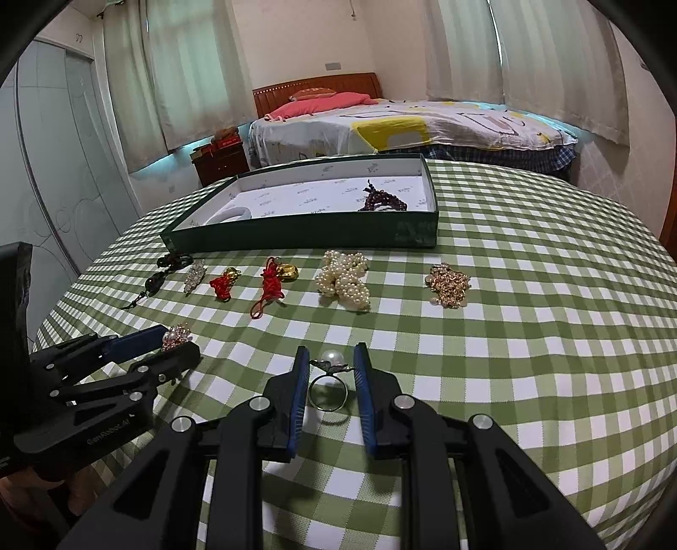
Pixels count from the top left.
* **depth of the spot at (405, 364):** 0.136 meters
* **3D distance between the spot at (500, 243) and the spot at (221, 331):** 0.251 meters
* **nearer the camera, the spot at (370, 191) or the spot at (221, 331):** the spot at (221, 331)
* **depth diff the spot at (278, 138) - the spot at (546, 334):** 1.027 meters
